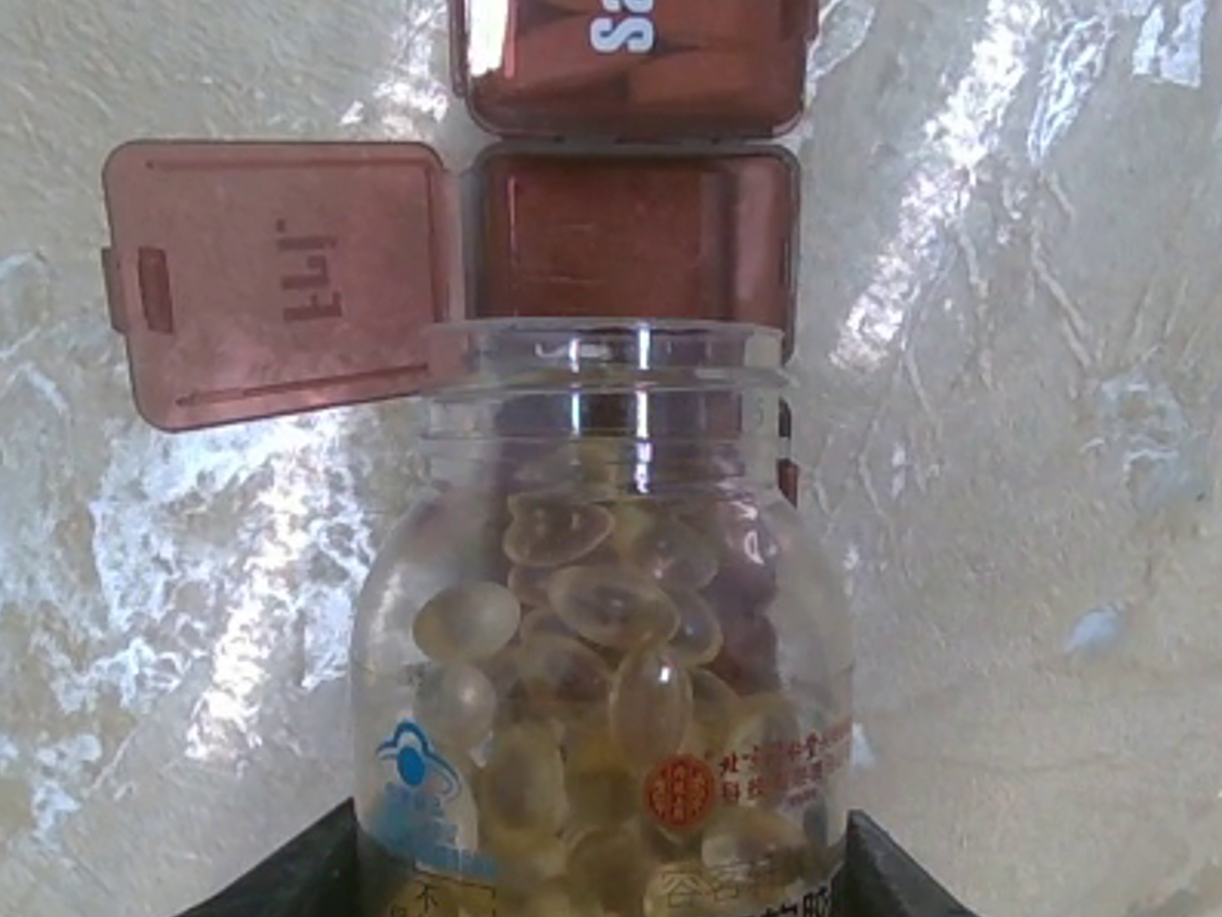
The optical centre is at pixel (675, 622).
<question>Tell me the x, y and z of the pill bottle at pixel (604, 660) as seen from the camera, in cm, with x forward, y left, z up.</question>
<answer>(10.5, 0.6, -0.3)</answer>
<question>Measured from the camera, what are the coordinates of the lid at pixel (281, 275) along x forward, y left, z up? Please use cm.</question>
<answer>(12.5, 4.1, 3.6)</answer>
